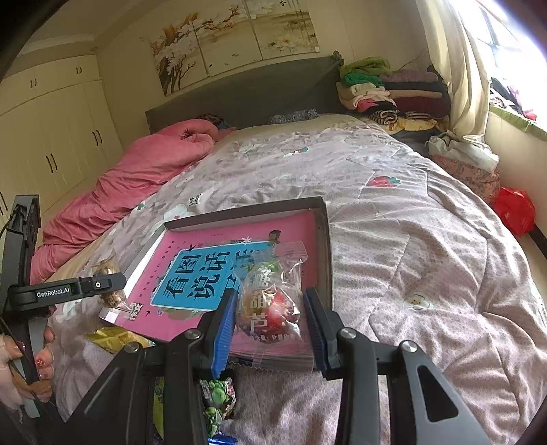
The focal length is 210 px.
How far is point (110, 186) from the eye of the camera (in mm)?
604

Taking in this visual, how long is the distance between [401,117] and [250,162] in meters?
1.283

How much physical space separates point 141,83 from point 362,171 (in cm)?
280.5

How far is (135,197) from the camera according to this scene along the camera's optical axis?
0.667m

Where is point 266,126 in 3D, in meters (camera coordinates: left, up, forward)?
(0.037, 0.942, 1.571)

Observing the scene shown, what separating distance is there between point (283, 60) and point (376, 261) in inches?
85.67

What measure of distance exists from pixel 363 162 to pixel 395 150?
17.7cm

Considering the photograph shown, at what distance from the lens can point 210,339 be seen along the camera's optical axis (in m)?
0.074

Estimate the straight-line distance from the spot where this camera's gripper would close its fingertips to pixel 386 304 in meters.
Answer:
0.130

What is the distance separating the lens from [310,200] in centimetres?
29.7

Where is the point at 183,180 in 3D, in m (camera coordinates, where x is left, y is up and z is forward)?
(0.324, 0.218, 0.706)

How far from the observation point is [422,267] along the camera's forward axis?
7.50 inches

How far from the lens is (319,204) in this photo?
293 millimetres

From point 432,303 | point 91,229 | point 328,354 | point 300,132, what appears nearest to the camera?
point 328,354

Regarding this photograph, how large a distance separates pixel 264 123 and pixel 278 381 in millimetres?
2002

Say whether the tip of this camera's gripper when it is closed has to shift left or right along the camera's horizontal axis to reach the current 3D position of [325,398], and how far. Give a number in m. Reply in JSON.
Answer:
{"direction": "right", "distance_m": 0.041}

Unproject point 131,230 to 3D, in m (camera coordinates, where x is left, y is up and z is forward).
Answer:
(0.372, 0.025, 0.471)

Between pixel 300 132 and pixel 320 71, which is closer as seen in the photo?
pixel 300 132

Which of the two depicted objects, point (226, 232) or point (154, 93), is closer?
point (226, 232)

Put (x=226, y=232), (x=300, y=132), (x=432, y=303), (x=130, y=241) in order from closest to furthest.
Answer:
1. (x=432, y=303)
2. (x=226, y=232)
3. (x=130, y=241)
4. (x=300, y=132)

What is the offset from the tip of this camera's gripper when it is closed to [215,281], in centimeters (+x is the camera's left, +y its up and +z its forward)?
(7.1, -1.7, 12.4)

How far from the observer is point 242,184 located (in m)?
0.519

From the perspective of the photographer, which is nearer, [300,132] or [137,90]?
[300,132]

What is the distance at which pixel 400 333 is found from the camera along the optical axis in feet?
0.485

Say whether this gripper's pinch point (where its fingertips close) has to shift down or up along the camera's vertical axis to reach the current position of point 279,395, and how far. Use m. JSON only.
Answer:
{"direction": "down", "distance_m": 0.091}

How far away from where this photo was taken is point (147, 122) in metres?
1.899

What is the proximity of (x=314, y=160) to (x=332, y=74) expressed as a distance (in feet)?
5.209
